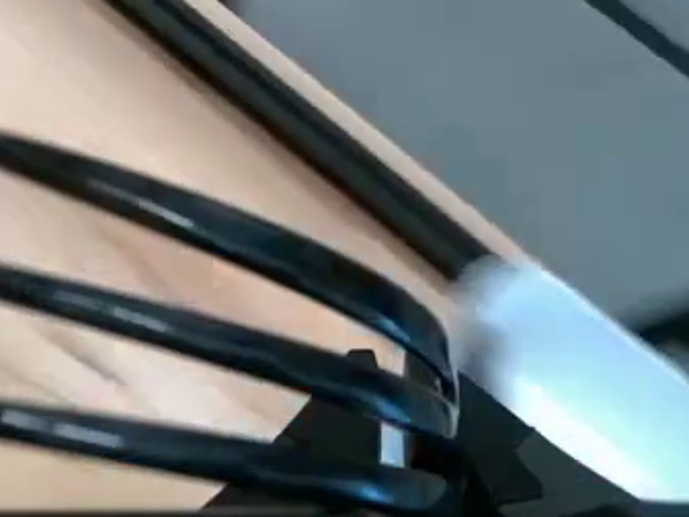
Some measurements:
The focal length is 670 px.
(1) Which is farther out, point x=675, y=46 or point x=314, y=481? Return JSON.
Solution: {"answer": "point x=675, y=46"}
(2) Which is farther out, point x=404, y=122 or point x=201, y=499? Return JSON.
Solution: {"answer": "point x=404, y=122"}
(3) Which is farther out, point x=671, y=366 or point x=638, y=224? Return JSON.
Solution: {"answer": "point x=638, y=224"}
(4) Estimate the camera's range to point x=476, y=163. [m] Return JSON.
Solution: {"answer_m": 1.4}
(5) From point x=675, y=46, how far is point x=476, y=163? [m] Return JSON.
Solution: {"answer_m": 0.7}
